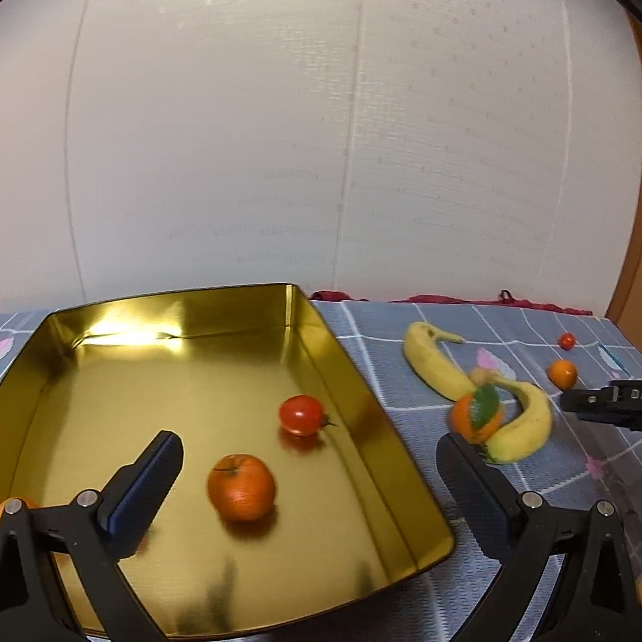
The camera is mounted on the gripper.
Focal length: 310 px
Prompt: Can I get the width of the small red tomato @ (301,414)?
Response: About 3.1 cm

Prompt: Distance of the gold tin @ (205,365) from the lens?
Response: About 26.6 cm

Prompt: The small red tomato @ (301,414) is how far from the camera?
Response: About 19.8 cm

